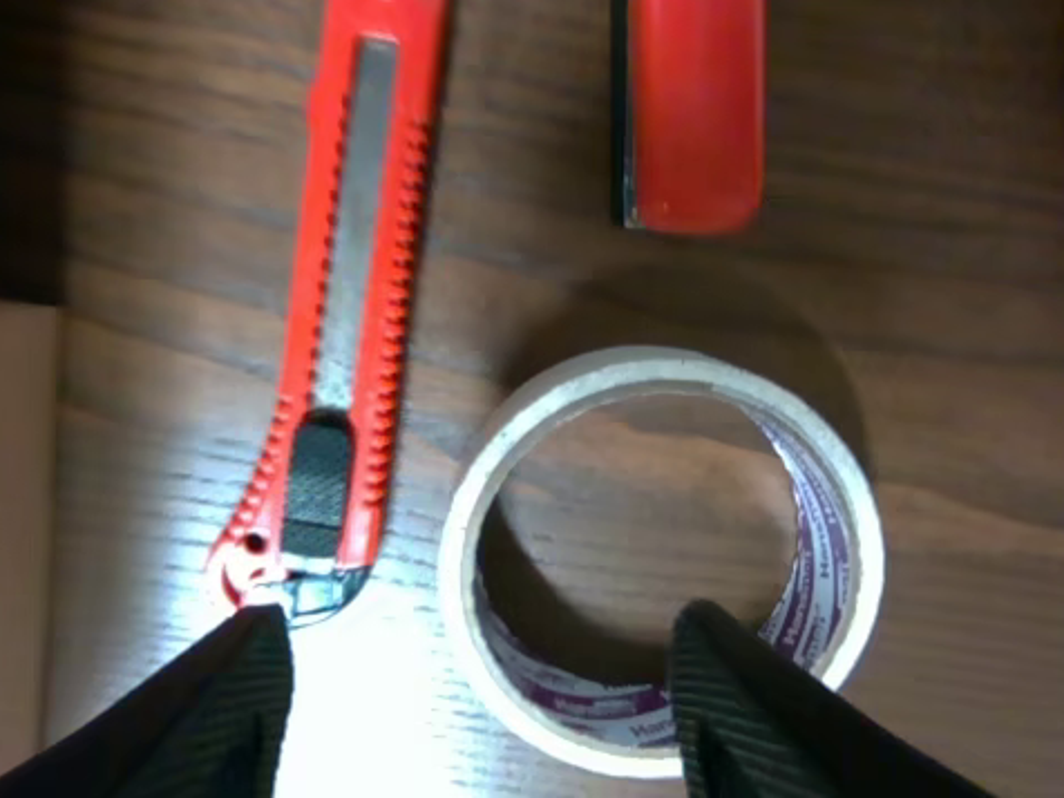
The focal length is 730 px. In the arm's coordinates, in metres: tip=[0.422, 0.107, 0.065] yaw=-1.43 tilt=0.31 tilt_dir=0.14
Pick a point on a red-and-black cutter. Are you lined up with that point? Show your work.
Red-and-black cutter: pixel (298, 544)
Where the gripper would land: (478, 538)
Error right in the picture: about -0.040 m
Error up in the picture: about -0.006 m
Picture right, in the arm's axes = (cos(yaw), sin(yaw)) = (cos(-1.43), sin(-1.43)) = (0.140, -0.990)
Picture up, in the arm's axes = (-sin(yaw), cos(yaw)) = (0.990, 0.140)
Move = error right * picture right + error up * picture up = -0.040 * (0.140, -0.990) + (-0.006) * (0.990, 0.140) = (-0.012, 0.039) m
Target = tip + move = (0.422, 0.107) + (-0.012, 0.039) = (0.410, 0.146) m
Length of the move = sqrt((-0.012)^2 + 0.039^2) = 0.041 m
Lined up (within 0.02 m)? 0.041 >= 0.02, so no
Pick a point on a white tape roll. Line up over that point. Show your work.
White tape roll: pixel (602, 727)
Where the gripper would land: (478, 538)
Error right in the picture: about 0.028 m
Error up in the picture: about -0.046 m
Picture right, in the arm's axes = (cos(yaw), sin(yaw)) = (cos(-1.43), sin(-1.43)) = (0.140, -0.990)
Picture up, in the arm's axes = (-sin(yaw), cos(yaw)) = (0.990, 0.140)
Move = error right * picture right + error up * picture up = 0.028 * (0.140, -0.990) + (-0.046) * (0.990, 0.140) = (-0.042, -0.034) m
Target = tip + move = (0.422, 0.107) + (-0.042, -0.034) = (0.380, 0.073) m
Length of the move = sqrt((-0.042)^2 + (-0.034)^2) = 0.054 m
Lined up already (within 0.02 m)? 0.054 >= 0.02, so no
